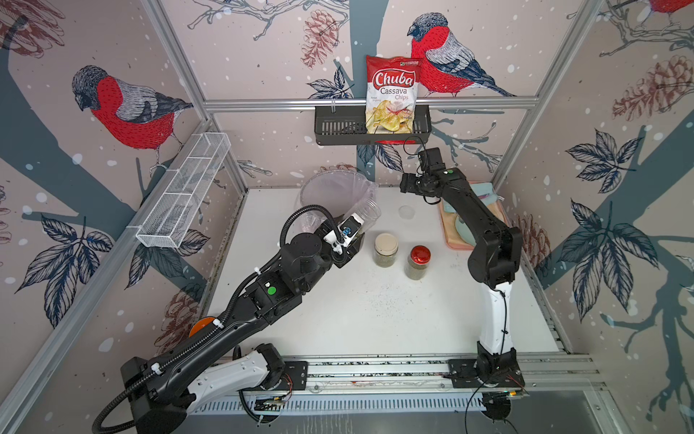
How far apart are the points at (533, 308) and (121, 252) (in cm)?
118.5
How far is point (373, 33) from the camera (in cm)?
83.0
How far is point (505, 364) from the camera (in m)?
0.642
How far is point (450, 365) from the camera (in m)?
0.762
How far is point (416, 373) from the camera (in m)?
0.762
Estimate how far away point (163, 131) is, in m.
0.796
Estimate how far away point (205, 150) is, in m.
0.930
